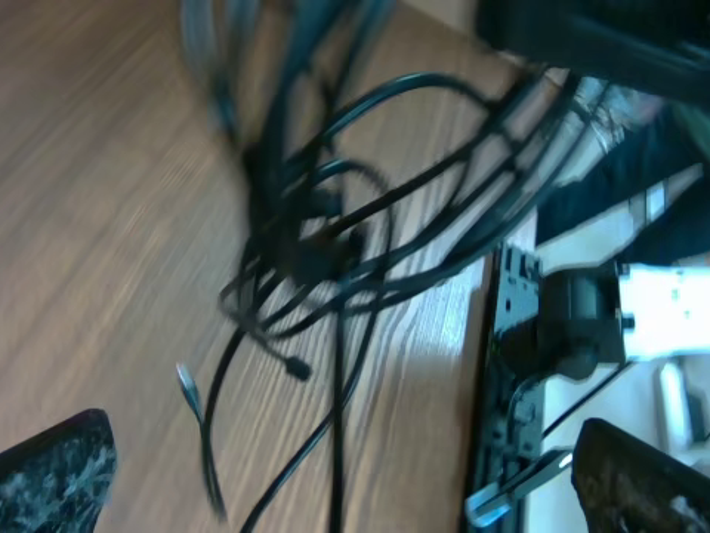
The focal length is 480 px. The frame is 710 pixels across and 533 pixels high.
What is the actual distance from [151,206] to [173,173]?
0.046 m

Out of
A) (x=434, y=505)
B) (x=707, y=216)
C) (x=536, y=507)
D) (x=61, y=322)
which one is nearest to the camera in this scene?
(x=61, y=322)

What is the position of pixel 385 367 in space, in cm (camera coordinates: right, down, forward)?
(3.0, 10.1, 48.1)

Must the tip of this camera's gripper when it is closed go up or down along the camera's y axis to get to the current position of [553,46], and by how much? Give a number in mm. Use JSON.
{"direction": "up", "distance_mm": 78}

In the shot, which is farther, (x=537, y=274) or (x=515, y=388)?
(x=537, y=274)

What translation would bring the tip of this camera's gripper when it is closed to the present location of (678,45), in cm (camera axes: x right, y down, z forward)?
(7.6, -8.5, 1.5)

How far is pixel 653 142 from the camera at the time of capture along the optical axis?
3.423ft

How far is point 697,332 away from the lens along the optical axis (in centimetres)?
35.9

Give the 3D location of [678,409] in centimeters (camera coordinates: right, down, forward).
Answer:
(107.0, 47.3, 158.3)

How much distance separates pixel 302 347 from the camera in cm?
45.9

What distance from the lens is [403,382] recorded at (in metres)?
0.480

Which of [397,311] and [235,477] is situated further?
[397,311]

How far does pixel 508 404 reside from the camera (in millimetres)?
475

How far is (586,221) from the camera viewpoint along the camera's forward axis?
50.74 inches

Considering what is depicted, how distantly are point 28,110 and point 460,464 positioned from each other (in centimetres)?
54.9

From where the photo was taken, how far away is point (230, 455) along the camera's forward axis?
1.300ft

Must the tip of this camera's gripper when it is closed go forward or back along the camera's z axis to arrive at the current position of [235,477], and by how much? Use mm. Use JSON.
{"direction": "forward", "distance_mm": 296}

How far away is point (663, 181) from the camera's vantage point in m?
1.087

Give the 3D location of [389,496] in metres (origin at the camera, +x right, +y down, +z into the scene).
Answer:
(0.031, 0.206, 0.428)

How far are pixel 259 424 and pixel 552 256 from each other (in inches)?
66.61

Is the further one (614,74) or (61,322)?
(61,322)

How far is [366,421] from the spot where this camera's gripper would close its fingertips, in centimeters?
37.2

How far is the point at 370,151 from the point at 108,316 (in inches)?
13.90

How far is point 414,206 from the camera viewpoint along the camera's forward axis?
0.587 m

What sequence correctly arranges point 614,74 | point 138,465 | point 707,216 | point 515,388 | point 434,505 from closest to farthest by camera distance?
point 614,74 < point 138,465 < point 434,505 < point 515,388 < point 707,216

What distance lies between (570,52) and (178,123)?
1.637ft

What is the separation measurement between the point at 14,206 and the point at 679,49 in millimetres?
493
